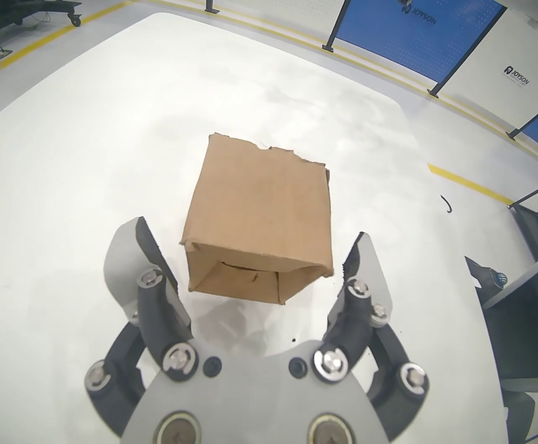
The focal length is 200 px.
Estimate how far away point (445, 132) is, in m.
1.925
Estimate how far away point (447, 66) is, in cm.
211.8
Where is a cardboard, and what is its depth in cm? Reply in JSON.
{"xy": [257, 239], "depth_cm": 9.1}
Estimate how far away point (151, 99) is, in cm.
25.0
